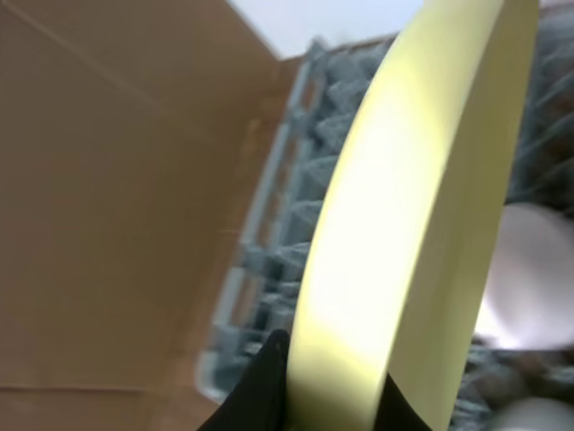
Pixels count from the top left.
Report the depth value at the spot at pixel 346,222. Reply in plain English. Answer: Along the camera's viewing axis, the spot at pixel 346,222 is 2.6 inches out.
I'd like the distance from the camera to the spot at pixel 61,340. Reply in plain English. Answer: By my estimate, the spot at pixel 61,340 is 19.2 inches from the camera.
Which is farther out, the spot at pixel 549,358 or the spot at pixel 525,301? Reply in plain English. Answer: Given the spot at pixel 549,358 and the spot at pixel 525,301, the farther one from the lens is the spot at pixel 549,358.
